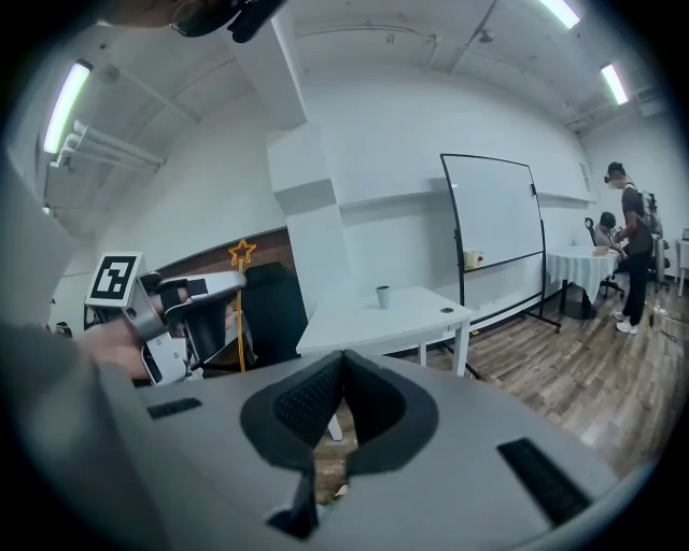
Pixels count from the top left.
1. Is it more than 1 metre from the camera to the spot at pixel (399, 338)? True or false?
False.
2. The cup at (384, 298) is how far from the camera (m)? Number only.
0.860
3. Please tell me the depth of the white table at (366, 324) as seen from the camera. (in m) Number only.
0.740
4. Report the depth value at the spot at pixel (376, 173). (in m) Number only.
1.107
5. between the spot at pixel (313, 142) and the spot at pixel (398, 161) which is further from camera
spot at pixel (398, 161)
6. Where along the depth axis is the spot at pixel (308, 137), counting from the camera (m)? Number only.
0.925
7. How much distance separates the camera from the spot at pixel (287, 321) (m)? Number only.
1.208
